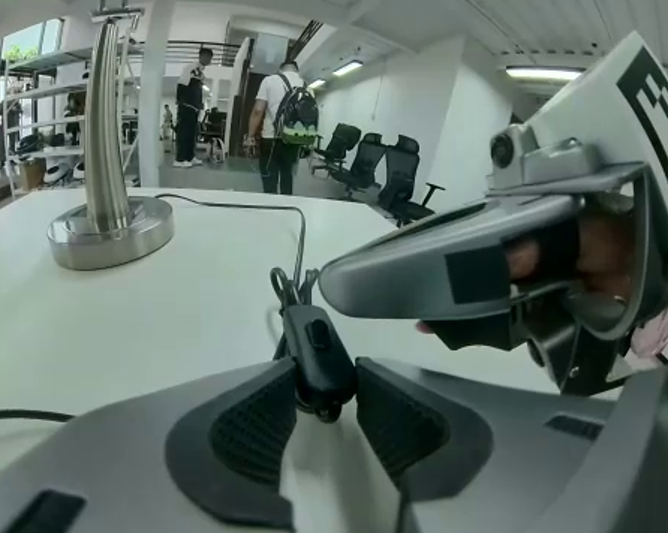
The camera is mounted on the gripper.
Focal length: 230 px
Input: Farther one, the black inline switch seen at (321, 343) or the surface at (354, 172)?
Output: surface at (354, 172)
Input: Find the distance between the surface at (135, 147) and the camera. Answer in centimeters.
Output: 217.6
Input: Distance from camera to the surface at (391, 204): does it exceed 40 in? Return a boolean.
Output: True
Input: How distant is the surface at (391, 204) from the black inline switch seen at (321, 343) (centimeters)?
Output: 236.4
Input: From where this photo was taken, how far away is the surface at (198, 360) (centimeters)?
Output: 12.4
